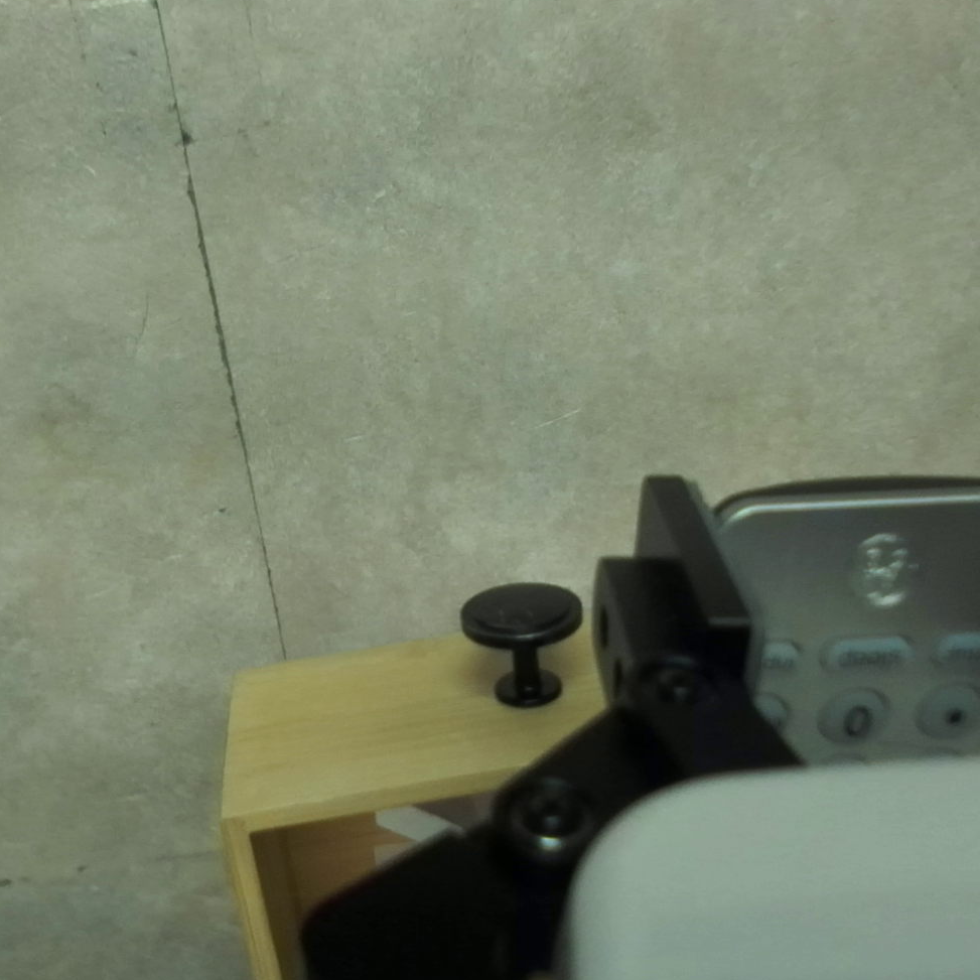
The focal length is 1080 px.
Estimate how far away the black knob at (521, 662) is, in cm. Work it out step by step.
Real span: about 3.1 cm
Edges: (521, 583), (521, 707)
Apparent span = 707 - 583 = 124 px
Depth = focal length * real span / apparent span = 1080 * 3.1 / 124 = 27.0 cm
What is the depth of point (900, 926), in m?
0.070
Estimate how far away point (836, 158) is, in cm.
36.0
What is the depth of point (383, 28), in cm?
32.9
